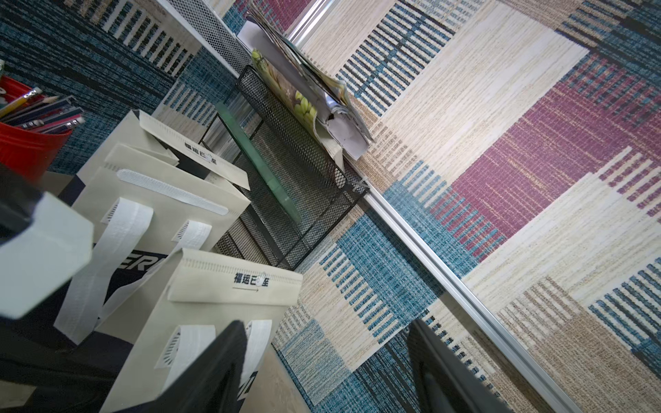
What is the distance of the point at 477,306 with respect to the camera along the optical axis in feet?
1.30

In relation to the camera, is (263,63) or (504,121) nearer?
(263,63)

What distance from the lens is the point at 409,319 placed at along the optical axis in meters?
0.47

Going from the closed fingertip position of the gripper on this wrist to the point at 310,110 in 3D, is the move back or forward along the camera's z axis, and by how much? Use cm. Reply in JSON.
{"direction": "forward", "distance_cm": 23.0}

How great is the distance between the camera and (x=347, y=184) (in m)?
0.49

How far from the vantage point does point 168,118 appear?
0.55 metres

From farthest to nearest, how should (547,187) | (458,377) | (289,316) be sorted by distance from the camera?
(289,316), (547,187), (458,377)

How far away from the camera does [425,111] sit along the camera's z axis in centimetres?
48.5

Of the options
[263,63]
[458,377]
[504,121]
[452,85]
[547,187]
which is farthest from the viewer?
[452,85]

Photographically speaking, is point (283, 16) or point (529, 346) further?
point (283, 16)

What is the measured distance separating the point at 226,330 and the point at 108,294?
20.3 cm

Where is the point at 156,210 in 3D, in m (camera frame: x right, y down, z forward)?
(-0.149, 0.005, 0.202)

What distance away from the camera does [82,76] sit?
0.40m

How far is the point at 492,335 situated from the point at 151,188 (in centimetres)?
51.1

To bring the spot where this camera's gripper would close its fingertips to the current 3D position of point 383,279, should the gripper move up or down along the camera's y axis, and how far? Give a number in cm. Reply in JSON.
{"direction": "down", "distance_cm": 9.7}

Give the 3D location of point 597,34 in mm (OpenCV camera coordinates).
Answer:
(458, -268, 392)

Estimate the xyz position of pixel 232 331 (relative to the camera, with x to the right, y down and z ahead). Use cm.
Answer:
(-3.5, 4.4, 8.7)

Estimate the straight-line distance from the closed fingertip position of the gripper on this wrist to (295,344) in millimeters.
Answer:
513

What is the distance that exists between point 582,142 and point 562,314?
269 millimetres

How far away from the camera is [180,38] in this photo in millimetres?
458

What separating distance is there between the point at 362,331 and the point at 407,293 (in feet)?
0.41

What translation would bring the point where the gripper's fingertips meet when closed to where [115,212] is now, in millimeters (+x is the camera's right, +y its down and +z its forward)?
(-162, -45, 81)

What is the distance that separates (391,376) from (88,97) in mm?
764

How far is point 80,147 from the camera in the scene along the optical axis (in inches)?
18.60

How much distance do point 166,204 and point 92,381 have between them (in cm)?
11.9

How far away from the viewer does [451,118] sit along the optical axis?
0.47 m

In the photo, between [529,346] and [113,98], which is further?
[113,98]
